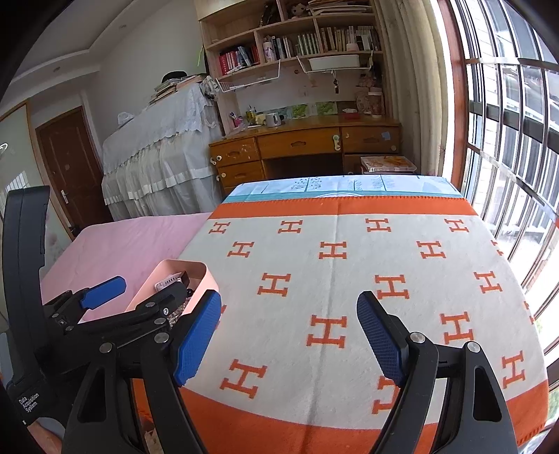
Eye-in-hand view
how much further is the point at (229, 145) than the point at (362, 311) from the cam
44.5 inches behind.

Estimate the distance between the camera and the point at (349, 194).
Close to 19.8 inches.

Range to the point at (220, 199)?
That's 62.0 inches.

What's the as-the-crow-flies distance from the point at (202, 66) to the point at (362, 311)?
Estimated: 75.7 inches.

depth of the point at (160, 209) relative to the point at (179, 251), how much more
Around 34.4 inches, I think.

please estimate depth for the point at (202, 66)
I'd say 46.2 inches.

